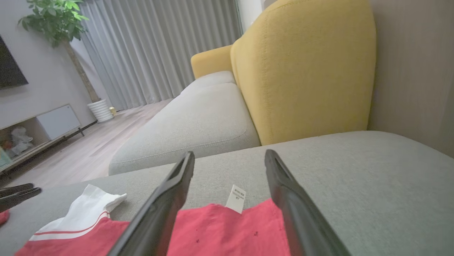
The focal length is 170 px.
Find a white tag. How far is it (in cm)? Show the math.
Location: (237, 198)
Edge pixels: (233, 210), (241, 188)
Apparent size = √((241 − 233)² + (210 − 188)²) = 23 px
Physical size ≈ 3.1 cm
Depth = focal length × physical size ÷ apparent size = 170 × 3.1 ÷ 23 = 22.9 cm
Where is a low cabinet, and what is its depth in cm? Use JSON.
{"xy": [46, 124], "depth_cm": 199.6}
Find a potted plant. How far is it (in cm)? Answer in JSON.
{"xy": [53, 21], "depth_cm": 231.3}
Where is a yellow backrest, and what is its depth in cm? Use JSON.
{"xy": [305, 70], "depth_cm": 41.8}
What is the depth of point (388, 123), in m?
0.444
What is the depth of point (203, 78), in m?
2.224
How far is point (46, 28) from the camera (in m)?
2.305
